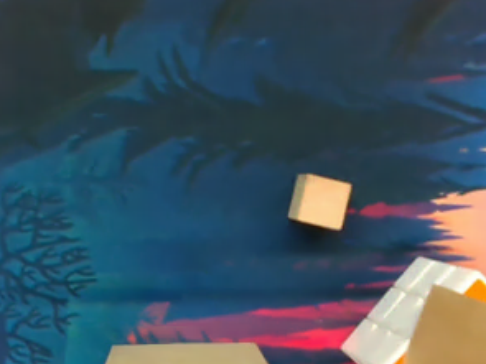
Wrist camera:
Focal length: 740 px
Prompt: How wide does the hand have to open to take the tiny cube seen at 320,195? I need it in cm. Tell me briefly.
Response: Close to 2.3 cm.

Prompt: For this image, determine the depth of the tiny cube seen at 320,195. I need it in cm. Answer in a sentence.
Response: It's roughly 31.5 cm from the lens.

